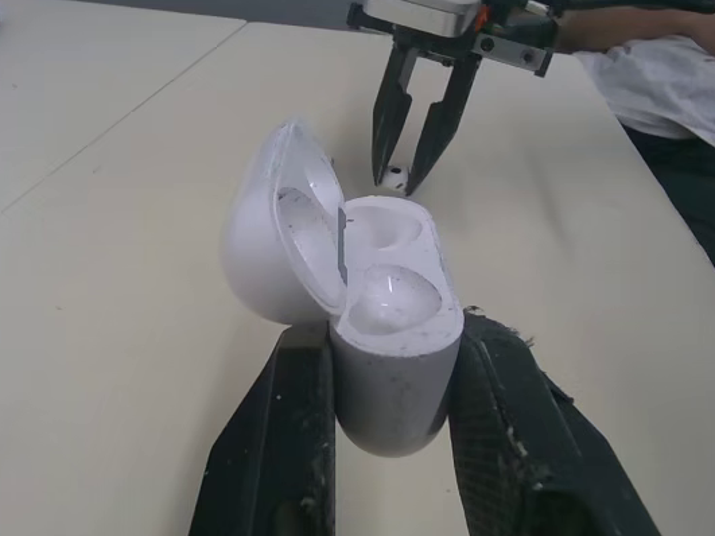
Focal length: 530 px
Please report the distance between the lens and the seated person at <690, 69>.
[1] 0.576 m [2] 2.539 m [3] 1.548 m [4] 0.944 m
4
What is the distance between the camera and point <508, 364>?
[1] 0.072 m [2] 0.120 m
1
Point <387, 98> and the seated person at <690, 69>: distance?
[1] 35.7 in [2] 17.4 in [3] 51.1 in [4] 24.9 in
1
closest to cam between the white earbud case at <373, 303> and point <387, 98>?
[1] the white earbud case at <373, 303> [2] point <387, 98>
1
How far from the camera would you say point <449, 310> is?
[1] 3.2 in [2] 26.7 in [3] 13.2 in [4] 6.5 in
1
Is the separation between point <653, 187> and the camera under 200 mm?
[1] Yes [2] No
2
